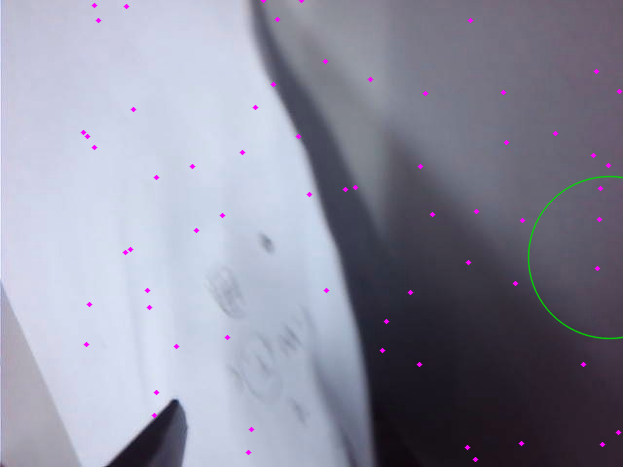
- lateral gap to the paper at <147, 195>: left 0.044 m
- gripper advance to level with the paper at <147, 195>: 0.057 m
